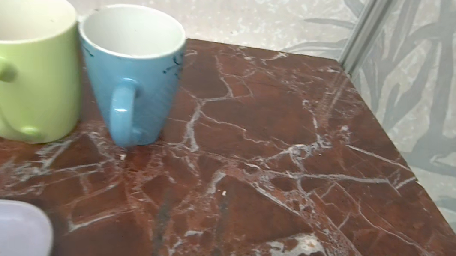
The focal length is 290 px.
Along the image's vertical axis, the blue mug is displaced from the handle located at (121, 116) in this direction: up.
Horizontal centring requires the blue mug to move toward the right.
to get centred horizontally in the frame, the handle needs to go right.
